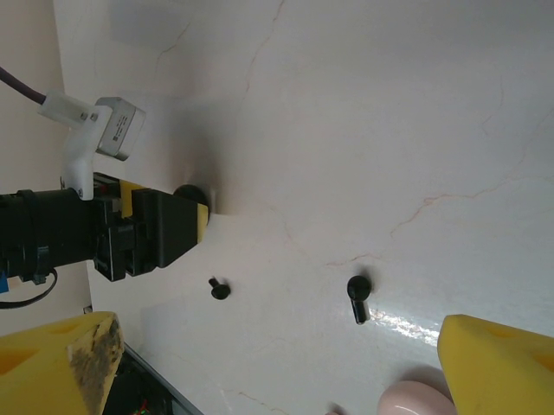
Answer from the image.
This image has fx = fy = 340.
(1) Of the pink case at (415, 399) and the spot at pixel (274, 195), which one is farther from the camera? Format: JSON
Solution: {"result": "spot at pixel (274, 195)"}
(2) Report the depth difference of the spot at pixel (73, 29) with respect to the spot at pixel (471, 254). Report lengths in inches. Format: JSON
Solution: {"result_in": 15.8}
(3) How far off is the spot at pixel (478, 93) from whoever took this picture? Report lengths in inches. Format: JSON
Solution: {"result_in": 6.1}
